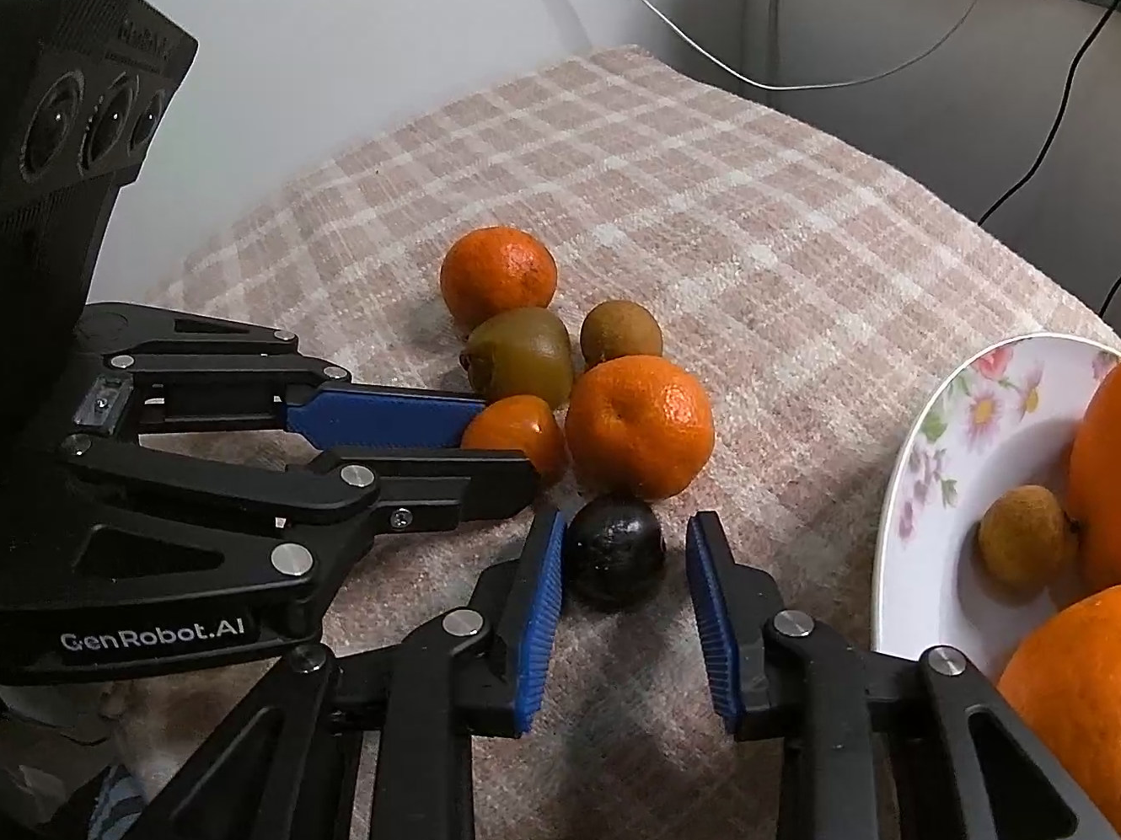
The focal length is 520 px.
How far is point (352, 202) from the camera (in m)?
0.24
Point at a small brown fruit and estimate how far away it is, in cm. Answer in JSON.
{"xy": [1027, 537], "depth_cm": 9.6}
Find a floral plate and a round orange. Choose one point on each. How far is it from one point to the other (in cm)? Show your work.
Floral plate: at (998, 426), depth: about 11.9 cm
Round orange: at (638, 422), depth: about 11.9 cm
Offset in the image plane: about 10.3 cm
Depth offset = 11.9 - 11.9 = 0.0 cm
Total distance = sqrt(offset in the image plane^2 + depth offset^2) = sqrt(10.3^2 + 0.0^2) = 10.3 cm
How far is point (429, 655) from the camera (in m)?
0.07
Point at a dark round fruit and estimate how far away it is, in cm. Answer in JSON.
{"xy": [614, 537], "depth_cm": 11.1}
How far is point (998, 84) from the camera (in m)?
0.25
